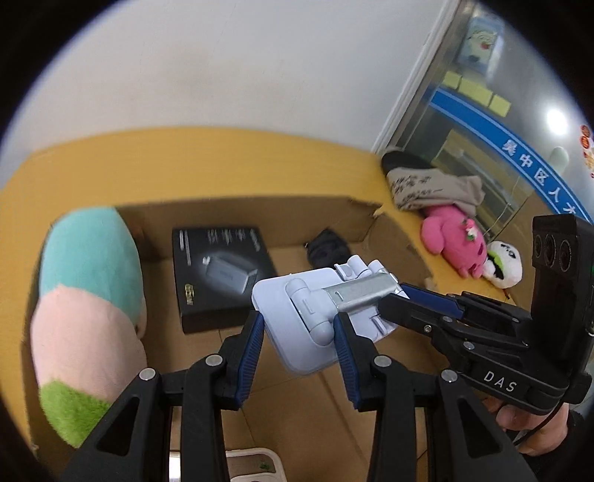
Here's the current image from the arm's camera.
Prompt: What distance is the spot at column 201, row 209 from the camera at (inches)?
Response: 8.5 in

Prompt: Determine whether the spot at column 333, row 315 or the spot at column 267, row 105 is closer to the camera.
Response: the spot at column 333, row 315

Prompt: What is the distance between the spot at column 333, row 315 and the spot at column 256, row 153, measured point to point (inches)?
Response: 19.2 in

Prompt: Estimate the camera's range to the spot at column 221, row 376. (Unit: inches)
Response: 2.8 in

